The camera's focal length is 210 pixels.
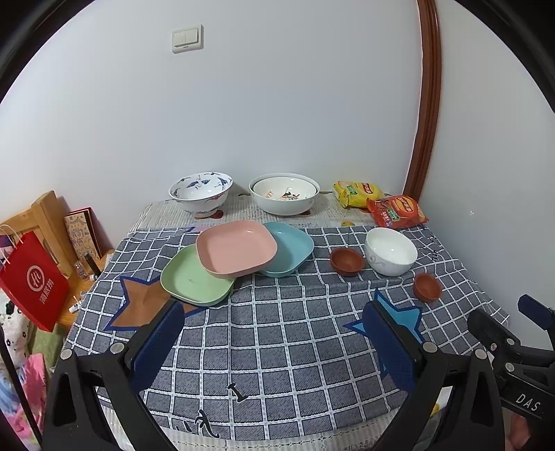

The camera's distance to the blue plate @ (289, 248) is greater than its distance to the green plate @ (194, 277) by 7.3 centimeters.
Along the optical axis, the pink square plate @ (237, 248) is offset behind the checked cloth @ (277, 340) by 11.6 centimeters.
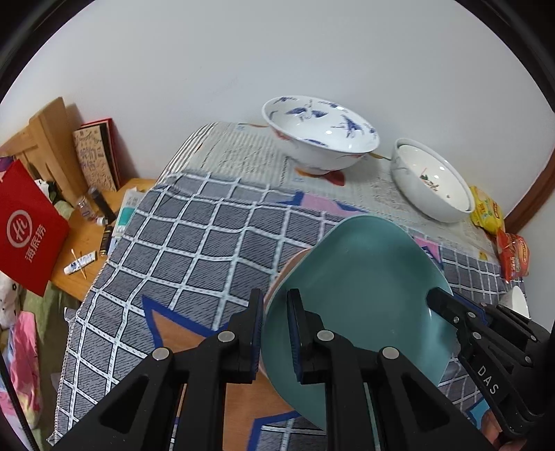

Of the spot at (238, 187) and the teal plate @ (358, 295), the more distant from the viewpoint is the spot at (238, 187).
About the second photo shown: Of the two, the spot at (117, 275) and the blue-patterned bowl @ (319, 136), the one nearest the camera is the spot at (117, 275).
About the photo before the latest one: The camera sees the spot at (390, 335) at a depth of 7.6 centimeters.
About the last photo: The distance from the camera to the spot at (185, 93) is 33.6 centimeters.
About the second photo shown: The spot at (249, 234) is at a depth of 22.2 centimeters.
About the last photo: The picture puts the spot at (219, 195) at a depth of 26.4 centimeters.
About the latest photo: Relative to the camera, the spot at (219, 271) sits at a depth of 19.7 centimeters.
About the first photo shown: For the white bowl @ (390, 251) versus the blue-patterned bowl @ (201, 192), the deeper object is the blue-patterned bowl.
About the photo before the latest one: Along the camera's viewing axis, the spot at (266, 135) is 58.8 centimeters out.
